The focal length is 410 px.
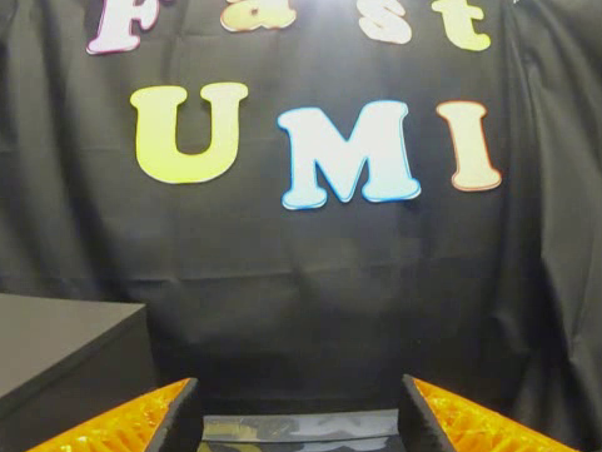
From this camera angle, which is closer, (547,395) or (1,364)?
(1,364)

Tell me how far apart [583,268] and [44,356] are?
1054 mm

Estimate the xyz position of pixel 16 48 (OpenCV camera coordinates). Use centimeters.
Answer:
(-87.1, -61.8, 90.8)

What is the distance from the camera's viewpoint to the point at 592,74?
82.7 cm

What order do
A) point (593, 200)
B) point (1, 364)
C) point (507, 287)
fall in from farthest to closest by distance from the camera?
point (507, 287), point (593, 200), point (1, 364)

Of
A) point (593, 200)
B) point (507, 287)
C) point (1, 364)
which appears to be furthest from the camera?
point (507, 287)

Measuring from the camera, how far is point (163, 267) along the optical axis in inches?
39.33

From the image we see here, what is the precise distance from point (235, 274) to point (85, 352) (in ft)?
2.280

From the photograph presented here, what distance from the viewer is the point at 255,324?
98.9cm

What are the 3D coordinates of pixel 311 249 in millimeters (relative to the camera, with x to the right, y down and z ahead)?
(25, 68, 1015)

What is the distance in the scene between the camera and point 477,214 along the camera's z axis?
1055mm

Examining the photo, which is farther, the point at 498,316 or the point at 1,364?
the point at 498,316

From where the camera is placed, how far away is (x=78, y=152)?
97.3 centimetres

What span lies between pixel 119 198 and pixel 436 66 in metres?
0.995

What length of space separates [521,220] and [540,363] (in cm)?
47.4

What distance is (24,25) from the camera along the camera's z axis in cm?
92.2

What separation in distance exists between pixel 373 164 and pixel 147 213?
60.2 centimetres

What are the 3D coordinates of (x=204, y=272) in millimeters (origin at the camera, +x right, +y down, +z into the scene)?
(-242, 133, 1004)

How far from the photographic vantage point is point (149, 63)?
1.048 m

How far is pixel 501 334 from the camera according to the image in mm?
1031

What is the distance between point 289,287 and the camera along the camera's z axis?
3.288 feet

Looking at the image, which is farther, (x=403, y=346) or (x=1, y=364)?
(x=403, y=346)

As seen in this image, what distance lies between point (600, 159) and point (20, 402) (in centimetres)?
118.7
